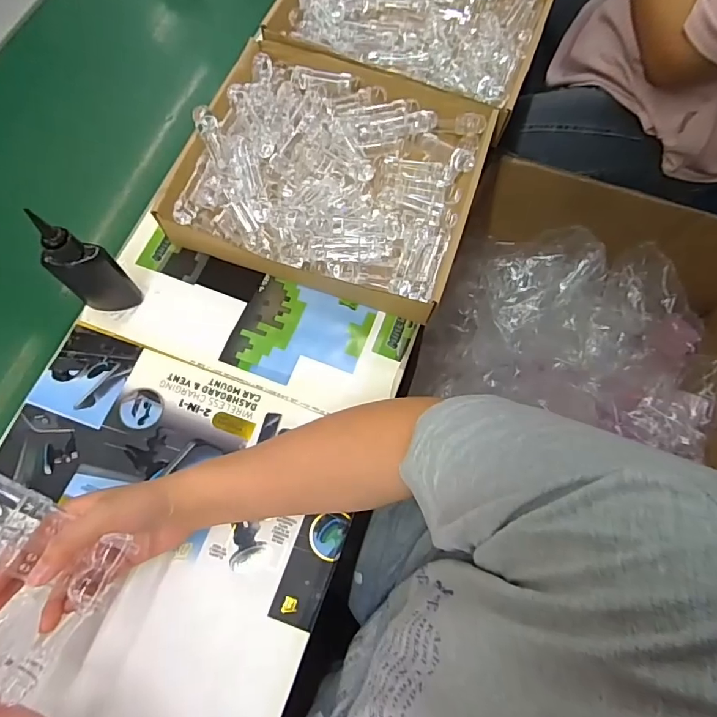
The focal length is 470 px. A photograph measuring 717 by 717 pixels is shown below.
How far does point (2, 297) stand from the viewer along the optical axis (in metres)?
0.729

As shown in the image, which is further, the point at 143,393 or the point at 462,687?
the point at 143,393

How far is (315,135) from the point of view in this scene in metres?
0.532

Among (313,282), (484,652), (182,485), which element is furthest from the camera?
(313,282)

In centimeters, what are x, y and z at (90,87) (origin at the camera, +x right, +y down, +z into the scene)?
(-42.2, -42.7, 74.6)

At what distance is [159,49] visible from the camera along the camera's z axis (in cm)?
79.3

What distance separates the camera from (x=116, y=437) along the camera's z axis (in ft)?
1.486

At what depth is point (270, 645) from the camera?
1.313ft

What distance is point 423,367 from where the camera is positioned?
2.865ft

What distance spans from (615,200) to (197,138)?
0.612 metres

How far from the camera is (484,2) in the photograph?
651 mm

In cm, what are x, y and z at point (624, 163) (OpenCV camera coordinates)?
(42.3, -31.0, 75.1)

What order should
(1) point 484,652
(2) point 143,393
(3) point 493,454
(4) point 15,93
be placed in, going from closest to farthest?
(1) point 484,652 < (3) point 493,454 < (2) point 143,393 < (4) point 15,93

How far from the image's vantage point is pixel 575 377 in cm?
78.3

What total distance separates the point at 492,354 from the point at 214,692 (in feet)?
2.034

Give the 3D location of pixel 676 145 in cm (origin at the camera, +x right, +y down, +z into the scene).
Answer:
(48.5, -32.5, 72.1)

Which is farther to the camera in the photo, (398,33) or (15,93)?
(15,93)

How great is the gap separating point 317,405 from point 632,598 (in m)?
0.332

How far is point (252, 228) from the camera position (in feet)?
1.617

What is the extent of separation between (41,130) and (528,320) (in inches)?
32.39

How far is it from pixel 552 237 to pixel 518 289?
99 millimetres

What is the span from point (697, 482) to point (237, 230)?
0.443 m

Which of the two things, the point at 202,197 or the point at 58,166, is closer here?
the point at 202,197
